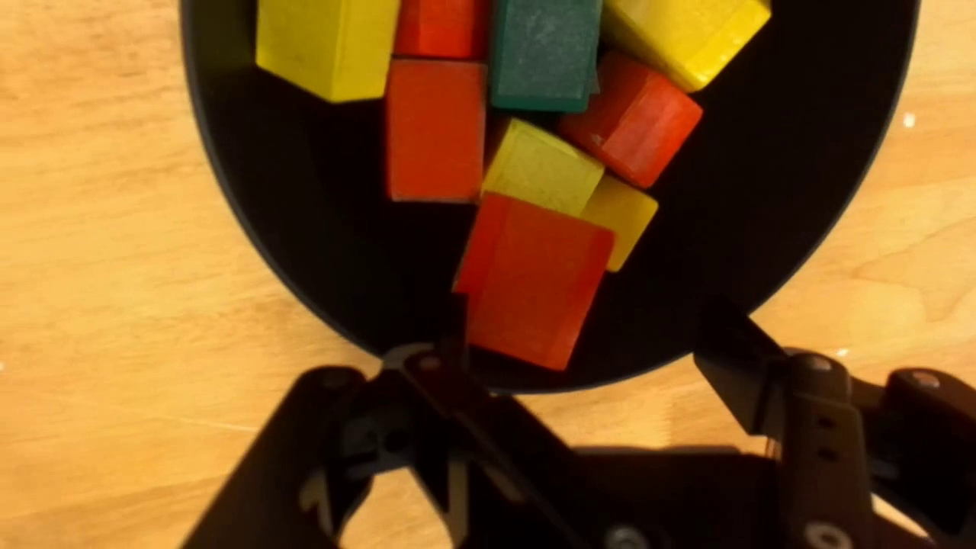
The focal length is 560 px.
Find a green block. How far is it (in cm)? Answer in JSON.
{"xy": [547, 29], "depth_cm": 14.5}
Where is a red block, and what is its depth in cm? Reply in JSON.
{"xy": [537, 256], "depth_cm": 16.1}
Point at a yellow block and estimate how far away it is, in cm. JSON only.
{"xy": [323, 36], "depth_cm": 13.0}
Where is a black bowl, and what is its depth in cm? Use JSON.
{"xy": [760, 180], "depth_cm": 17.6}
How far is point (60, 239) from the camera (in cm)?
18.7
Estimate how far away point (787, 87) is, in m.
0.170
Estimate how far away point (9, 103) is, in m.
0.169
